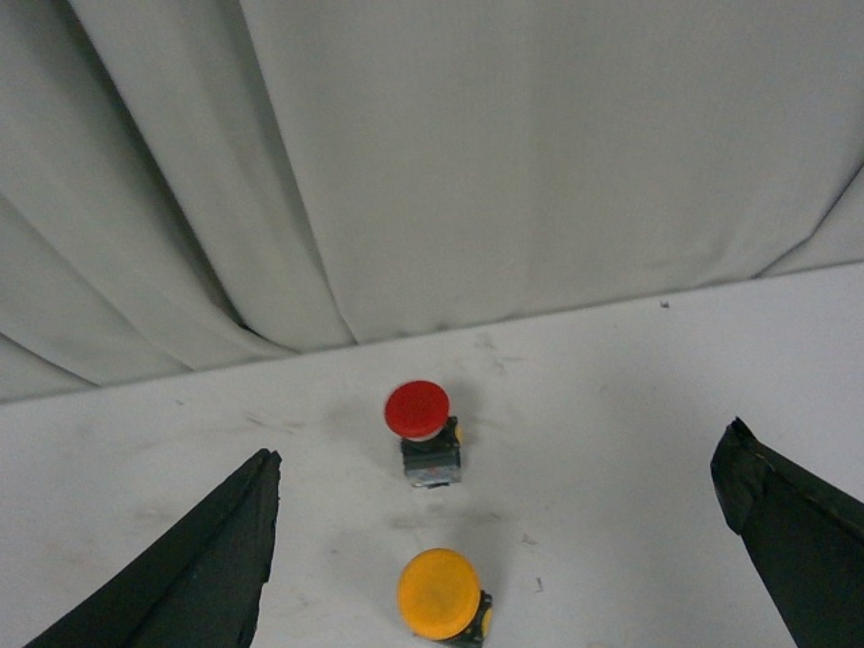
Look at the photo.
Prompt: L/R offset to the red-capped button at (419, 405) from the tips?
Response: For the red-capped button at (419, 405): 1.7 centimetres left.

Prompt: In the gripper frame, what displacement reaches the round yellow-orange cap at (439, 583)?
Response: Move the gripper 0.6 centimetres left, 11.4 centimetres down and 5.1 centimetres forward.

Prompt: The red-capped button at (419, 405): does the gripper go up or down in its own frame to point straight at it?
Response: In the end effector's frame, pointing straight at the red-capped button at (419, 405) requires the gripper to move down.

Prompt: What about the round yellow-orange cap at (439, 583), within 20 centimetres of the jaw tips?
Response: yes

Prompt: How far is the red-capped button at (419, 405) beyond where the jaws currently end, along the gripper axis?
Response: 17.5 centimetres along the approach axis.

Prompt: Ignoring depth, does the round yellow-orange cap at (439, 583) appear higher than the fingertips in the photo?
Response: No.

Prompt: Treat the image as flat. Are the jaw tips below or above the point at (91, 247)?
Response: In the image, the jaw tips are below the point at (91, 247).

